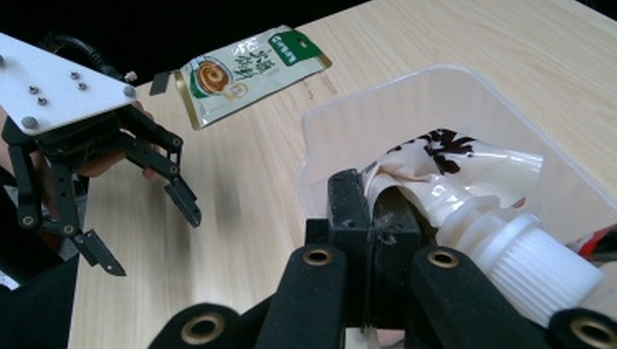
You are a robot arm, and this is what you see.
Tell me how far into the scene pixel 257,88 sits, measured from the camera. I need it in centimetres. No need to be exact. It's 44 cm away.
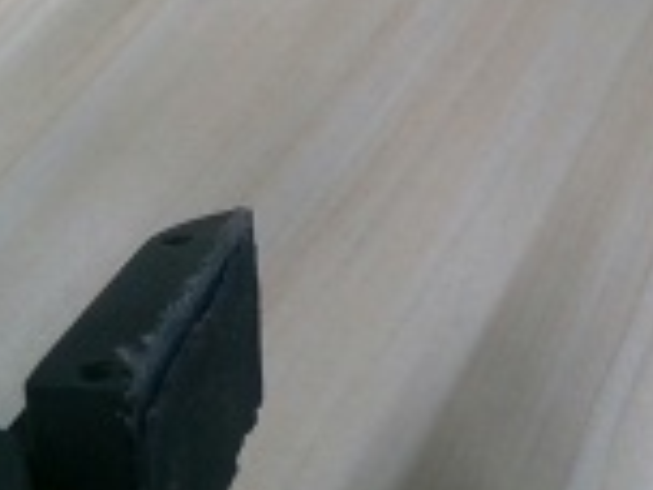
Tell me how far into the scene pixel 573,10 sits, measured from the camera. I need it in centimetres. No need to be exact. It's 19 cm away.
